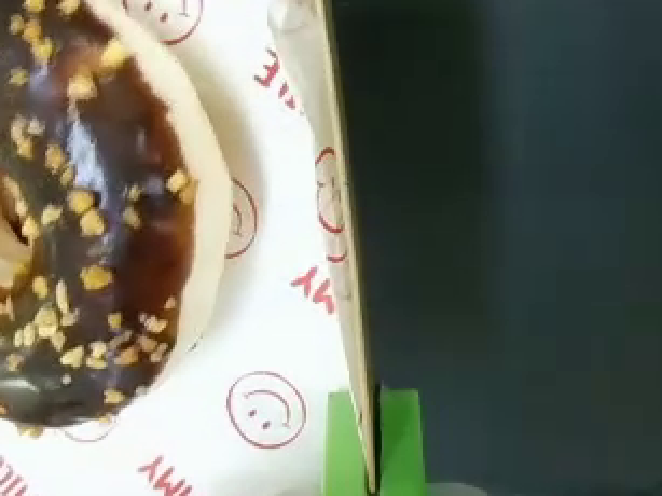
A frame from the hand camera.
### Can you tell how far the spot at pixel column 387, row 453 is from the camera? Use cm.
12.2 cm

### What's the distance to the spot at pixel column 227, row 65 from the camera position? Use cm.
13.0 cm

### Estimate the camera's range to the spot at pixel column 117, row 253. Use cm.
11.8 cm

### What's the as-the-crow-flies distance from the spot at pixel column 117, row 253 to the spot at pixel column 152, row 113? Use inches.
0.9 in

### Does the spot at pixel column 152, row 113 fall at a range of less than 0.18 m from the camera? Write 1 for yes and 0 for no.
1

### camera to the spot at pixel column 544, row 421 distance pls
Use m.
0.232 m

